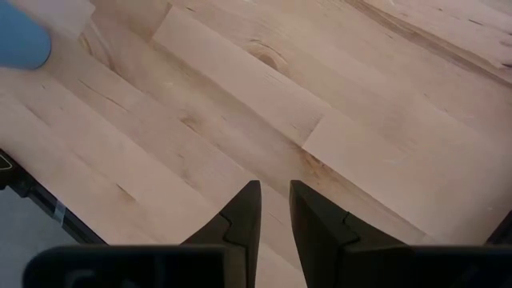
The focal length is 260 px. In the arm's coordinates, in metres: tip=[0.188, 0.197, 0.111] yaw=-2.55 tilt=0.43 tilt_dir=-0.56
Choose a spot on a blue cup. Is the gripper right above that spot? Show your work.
Blue cup: at (26, 43)
Going straight down, the gripper lands at: (291, 170)
Error right in the picture ~ -0.269 m
Error up in the picture ~ 0.127 m
Picture right, in the arm's axes = (cos(yaw), sin(yaw)) = (cos(-2.55), sin(-2.55)) = (-0.830, -0.558)
Picture up, in the arm's axes = (-sin(yaw), cos(yaw)) = (0.558, -0.830)
Move = error right * picture right + error up * picture up = -0.269 * (-0.830, -0.558) + 0.127 * (0.558, -0.830) = (0.294, 0.045) m
Target = tip + move = (0.188, 0.197) + (0.294, 0.045) = (0.482, 0.242) m
Length of the move = sqrt(0.294**2 + 0.045**2) = 0.297 m
Lined up (within 0.02 m)? 0.297 >= 0.02, so no
